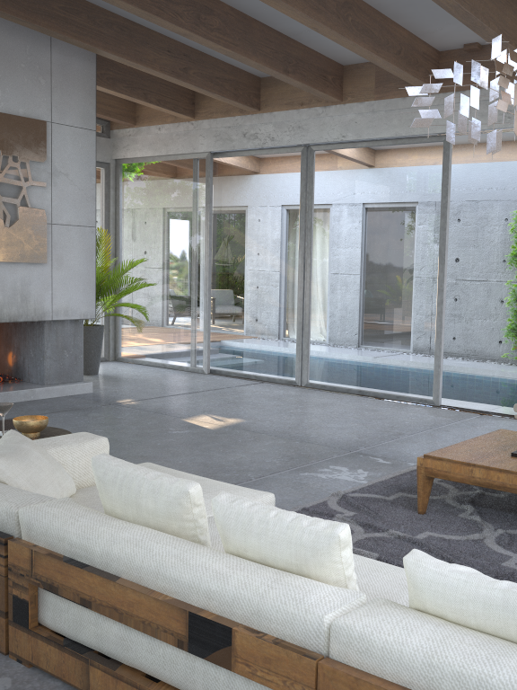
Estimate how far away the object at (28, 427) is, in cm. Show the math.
Endpoints: (12, 422), (48, 422)
Real size: about 18.6 cm
Size in the image = 48 - 12 = 36 px
Focal length: about 800 px
Distance from the camera = focal length * real size / size in the image = 800 * 18.6 / 36 = 413.3 cm
